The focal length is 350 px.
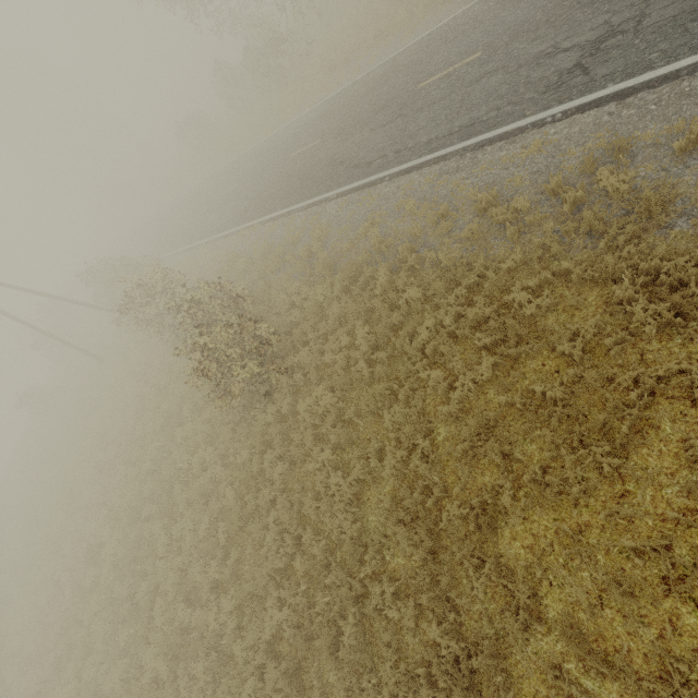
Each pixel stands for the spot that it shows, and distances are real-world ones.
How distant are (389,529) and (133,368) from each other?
18.0 m

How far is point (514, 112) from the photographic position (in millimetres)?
8852

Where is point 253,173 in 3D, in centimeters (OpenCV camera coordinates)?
(-540, -990, 1973)

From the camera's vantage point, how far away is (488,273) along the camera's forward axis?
7488 millimetres

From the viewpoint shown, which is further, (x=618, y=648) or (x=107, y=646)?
(x=107, y=646)

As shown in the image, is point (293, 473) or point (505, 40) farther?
point (505, 40)

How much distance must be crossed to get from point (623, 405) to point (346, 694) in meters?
6.57

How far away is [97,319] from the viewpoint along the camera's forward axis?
30.9 meters

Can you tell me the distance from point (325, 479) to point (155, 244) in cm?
2787

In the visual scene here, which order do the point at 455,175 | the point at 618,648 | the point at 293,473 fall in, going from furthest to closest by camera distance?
the point at 455,175 > the point at 293,473 > the point at 618,648

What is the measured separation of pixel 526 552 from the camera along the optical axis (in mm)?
5250

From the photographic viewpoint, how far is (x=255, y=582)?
25.6 feet

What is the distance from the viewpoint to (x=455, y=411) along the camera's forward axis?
670cm

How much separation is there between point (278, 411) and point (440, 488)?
212 inches

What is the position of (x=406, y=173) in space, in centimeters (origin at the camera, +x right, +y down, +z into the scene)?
(179, -548, 1092)

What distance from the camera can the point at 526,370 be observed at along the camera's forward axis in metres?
6.46

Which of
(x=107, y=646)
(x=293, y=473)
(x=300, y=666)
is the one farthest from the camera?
(x=107, y=646)

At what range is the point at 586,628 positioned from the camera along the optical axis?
14.3 feet

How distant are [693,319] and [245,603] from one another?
10.00m

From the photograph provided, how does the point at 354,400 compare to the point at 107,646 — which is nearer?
the point at 354,400

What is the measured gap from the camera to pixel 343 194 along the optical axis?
1283 cm

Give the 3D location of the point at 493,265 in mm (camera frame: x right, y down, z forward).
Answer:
(3105, -1793, 7500)
